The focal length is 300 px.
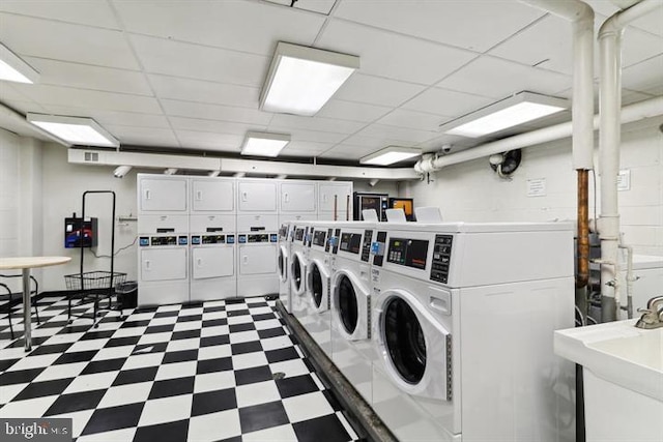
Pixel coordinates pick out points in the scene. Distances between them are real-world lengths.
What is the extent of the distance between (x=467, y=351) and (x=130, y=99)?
140 inches

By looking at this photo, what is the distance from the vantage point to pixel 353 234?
2150 mm

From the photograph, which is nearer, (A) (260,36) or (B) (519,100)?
(A) (260,36)

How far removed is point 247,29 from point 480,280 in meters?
1.94

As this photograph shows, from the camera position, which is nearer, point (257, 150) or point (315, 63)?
point (315, 63)

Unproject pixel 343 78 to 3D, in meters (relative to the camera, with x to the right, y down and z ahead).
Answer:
(0.09, -1.09, 2.31)

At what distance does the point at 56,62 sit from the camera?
2.29 metres

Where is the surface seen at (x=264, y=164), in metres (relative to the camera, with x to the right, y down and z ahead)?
(-1.18, -1.01, 5.35)

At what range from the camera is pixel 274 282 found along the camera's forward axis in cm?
524

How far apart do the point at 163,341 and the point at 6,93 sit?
2.85 m

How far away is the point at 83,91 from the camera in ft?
9.20

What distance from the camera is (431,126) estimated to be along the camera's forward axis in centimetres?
389

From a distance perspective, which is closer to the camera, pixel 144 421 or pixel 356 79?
pixel 144 421

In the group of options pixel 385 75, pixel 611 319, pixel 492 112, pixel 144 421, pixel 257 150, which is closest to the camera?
pixel 611 319

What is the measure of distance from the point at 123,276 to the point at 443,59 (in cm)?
573

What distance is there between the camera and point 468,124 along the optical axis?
3.50 m

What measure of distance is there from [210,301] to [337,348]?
322cm

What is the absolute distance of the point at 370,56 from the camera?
2.21 metres

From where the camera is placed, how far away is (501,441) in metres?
1.31

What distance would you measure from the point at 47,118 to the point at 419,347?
14.4 feet

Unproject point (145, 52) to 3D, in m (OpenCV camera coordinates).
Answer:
(-1.31, -1.19, 2.14)

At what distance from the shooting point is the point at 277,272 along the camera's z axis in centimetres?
529

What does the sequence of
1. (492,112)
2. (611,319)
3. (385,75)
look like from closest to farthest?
(611,319)
(385,75)
(492,112)
